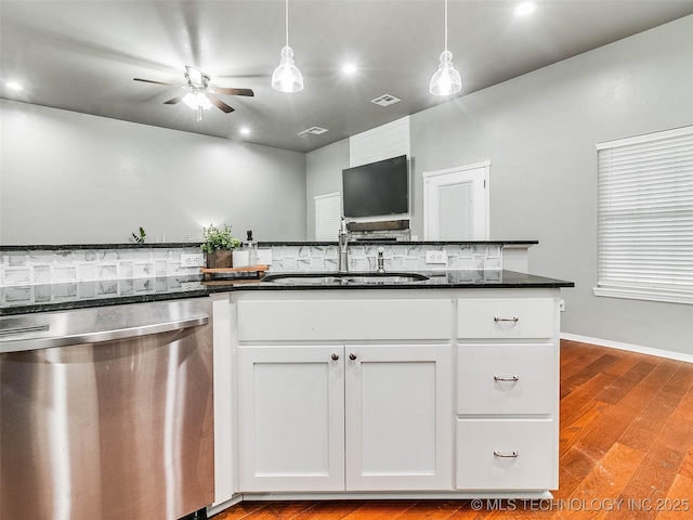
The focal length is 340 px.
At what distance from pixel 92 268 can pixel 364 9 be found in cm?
272

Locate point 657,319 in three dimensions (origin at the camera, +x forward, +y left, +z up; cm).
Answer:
(292, -265, -50)

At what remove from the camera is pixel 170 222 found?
545 centimetres

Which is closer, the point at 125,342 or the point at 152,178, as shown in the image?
the point at 125,342

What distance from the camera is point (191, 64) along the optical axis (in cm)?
358

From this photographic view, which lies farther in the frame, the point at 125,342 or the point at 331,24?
the point at 331,24

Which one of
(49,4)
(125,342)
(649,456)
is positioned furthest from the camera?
(49,4)

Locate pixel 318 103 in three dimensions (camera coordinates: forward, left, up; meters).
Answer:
(4.61, 0.37, 2.10)

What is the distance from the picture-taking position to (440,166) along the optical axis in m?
4.59

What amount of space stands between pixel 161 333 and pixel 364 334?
25.9 inches

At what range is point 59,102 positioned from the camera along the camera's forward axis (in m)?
4.43

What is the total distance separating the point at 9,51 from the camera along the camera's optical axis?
329cm

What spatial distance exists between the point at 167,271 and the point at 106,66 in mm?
3309

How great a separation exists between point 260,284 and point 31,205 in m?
5.04

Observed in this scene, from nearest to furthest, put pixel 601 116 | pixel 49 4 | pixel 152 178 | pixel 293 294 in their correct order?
pixel 293 294 → pixel 49 4 → pixel 601 116 → pixel 152 178

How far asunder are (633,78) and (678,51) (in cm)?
30

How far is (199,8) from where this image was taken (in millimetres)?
2738

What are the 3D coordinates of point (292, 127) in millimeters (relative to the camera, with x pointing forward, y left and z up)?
(5504, 861, 2132)

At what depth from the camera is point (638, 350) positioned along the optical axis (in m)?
3.01

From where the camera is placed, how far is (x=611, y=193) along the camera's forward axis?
3178mm

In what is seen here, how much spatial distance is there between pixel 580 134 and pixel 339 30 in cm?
249

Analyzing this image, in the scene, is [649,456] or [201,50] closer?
[649,456]

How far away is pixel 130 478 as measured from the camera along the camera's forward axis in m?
1.05
